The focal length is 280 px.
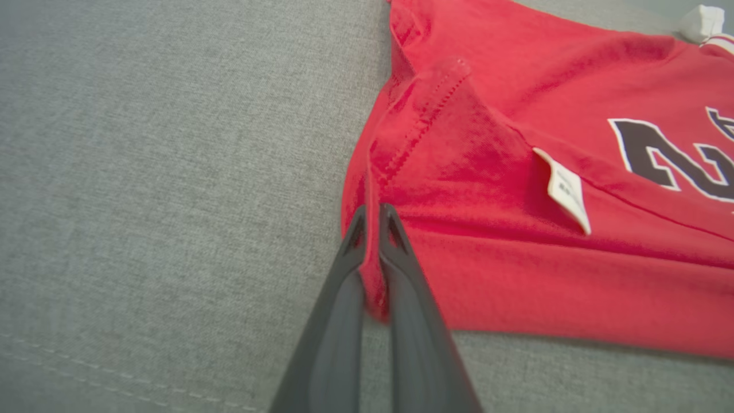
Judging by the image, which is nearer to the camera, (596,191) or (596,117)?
(596,191)

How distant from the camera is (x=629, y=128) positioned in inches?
5.95

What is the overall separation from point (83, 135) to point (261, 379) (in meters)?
0.133

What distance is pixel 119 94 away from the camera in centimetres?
13.3

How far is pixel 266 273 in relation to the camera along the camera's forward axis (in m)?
0.106

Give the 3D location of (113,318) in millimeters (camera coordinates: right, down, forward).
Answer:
(-91, 44, 96)

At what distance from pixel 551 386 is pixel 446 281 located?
0.183 feet

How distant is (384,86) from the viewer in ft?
0.496

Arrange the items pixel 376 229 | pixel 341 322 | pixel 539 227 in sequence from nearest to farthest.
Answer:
pixel 341 322 → pixel 376 229 → pixel 539 227

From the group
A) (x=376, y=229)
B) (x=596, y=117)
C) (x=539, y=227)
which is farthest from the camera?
(x=596, y=117)

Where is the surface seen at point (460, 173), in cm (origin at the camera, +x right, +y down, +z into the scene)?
(4.2, -1.0, 12.4)

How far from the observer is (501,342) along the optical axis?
105 mm

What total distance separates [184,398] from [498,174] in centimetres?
14.8

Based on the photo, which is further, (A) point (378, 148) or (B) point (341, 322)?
(A) point (378, 148)

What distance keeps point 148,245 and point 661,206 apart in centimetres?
22.6

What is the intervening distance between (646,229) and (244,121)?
190 mm

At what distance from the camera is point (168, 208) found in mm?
112

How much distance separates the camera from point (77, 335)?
0.093 metres

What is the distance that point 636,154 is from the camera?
0.467 ft

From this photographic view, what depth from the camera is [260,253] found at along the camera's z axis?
108 mm

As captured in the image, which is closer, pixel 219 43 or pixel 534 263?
pixel 534 263

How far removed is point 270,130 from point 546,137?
13.6cm

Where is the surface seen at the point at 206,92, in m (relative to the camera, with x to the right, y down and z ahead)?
(-0.081, -0.052, 0.138)
